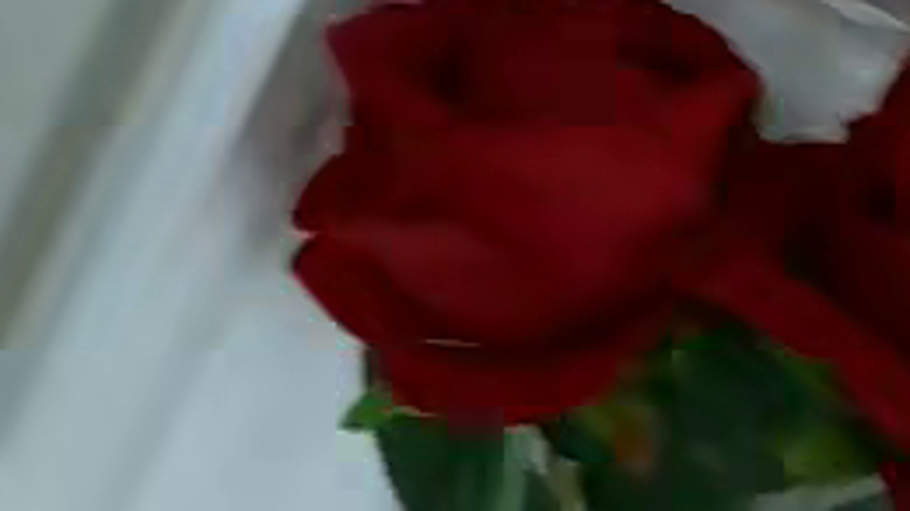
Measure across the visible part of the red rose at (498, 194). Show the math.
Physical size ≈ 5.8 cm
Edges: (344, 151), (685, 246)
Size in the image = √((685 − 344)² + (246 − 151)²) = 354 px
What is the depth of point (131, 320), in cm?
26.9
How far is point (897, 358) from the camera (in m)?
0.190
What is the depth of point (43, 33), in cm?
26.0
